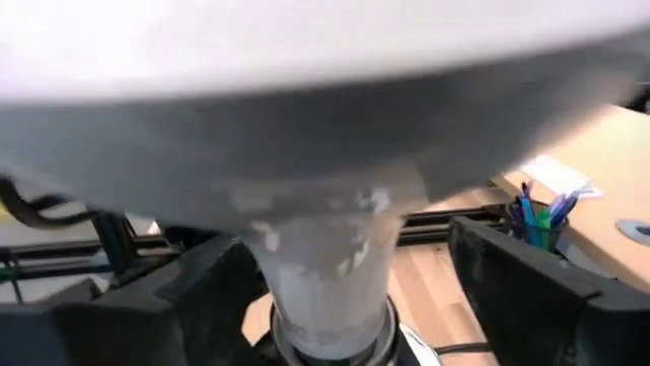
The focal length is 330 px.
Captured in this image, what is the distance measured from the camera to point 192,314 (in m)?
0.06

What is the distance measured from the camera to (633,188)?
613 mm

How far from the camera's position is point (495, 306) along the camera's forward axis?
0.272 feet

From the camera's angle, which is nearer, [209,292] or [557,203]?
[209,292]

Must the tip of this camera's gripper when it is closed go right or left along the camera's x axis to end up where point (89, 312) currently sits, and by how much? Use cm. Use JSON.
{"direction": "left", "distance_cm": 3.9}

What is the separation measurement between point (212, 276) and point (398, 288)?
0.47m

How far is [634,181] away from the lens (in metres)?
0.64

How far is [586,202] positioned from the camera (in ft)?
1.89

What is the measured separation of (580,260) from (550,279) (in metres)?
0.58

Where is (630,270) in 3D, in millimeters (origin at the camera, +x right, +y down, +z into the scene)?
(416, 119, 444)

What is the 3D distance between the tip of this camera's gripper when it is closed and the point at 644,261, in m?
0.56

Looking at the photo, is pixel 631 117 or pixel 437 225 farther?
pixel 631 117

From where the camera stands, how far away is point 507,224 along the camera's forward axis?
54.0cm

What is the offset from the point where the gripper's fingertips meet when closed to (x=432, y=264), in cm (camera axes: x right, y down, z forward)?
(16.8, 11.6, 43.8)

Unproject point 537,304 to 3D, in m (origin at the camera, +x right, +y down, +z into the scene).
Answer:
(0.045, 0.025, 0.069)

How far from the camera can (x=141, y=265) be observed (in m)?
0.55

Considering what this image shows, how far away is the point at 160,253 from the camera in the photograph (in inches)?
22.54

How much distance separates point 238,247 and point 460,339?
43.7 centimetres

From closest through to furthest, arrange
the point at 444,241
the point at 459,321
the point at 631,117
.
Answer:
1. the point at 459,321
2. the point at 444,241
3. the point at 631,117

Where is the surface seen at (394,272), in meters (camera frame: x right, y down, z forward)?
(0.112, 0.144, 0.532)

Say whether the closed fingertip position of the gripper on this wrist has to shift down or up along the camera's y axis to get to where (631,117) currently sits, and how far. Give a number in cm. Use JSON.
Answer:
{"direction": "up", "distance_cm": 21.3}

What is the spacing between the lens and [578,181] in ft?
1.99

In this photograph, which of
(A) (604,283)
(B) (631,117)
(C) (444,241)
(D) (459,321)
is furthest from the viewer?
(B) (631,117)

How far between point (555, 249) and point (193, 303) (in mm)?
645

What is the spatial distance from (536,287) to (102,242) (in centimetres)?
61.5

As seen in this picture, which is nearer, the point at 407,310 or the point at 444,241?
the point at 407,310

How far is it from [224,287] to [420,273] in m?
0.50
